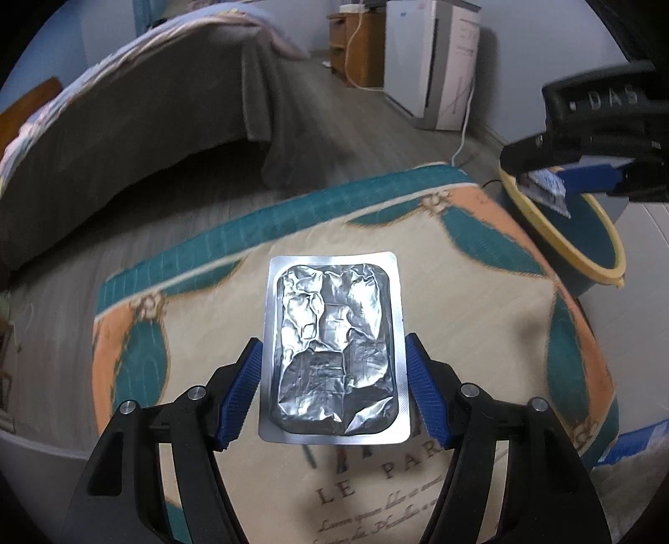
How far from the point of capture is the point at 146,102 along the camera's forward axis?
394mm

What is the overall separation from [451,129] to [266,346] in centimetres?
112.6

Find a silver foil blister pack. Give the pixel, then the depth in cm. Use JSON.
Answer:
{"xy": [334, 347], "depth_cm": 10.8}

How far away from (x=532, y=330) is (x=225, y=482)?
287mm

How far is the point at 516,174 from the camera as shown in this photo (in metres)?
0.105

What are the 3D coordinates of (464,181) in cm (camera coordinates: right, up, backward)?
(16.9, 12.4, -28.9)

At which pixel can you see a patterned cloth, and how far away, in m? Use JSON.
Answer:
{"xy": [481, 301], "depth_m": 0.204}

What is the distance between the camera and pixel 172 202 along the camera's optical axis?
66.3cm

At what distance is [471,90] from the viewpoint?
2.220 feet

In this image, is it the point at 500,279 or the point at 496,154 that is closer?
the point at 500,279

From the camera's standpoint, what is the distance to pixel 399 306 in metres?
0.118

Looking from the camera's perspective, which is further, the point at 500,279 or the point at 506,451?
the point at 500,279

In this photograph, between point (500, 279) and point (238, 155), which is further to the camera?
point (238, 155)

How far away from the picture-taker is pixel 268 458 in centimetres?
14.7

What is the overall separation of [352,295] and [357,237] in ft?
0.446

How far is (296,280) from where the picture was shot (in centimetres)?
12.4

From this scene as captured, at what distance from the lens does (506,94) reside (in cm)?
60.1

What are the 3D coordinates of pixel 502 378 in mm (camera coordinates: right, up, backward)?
(137, -83, -166)

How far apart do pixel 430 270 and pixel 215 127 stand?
598mm

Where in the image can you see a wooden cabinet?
[360,42]

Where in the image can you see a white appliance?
[431, 59]
